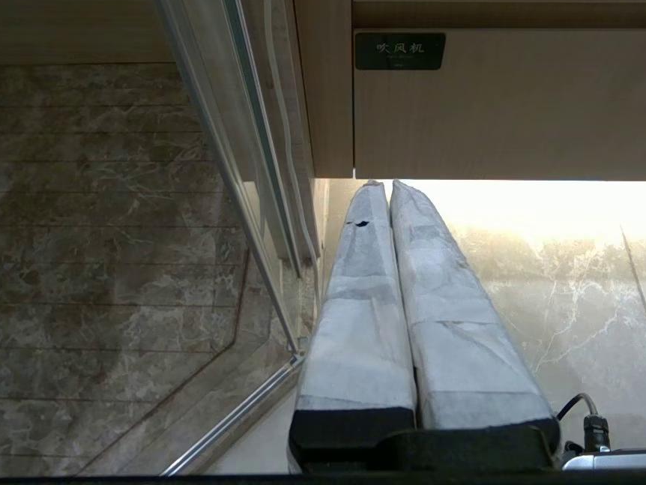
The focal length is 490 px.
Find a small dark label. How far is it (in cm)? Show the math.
Location: (385, 51)
Endpoints: (354, 51), (443, 51)
Size in pixels = 443 - 354 = 89 px
Actual size ≈ 9.3 cm
Distance from the camera = focal length * actual size / size in pixels = 490 * 9.3 / 89 = 51.2 cm
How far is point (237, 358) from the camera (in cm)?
73.1
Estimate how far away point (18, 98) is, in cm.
103.3
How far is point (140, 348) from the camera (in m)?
0.740
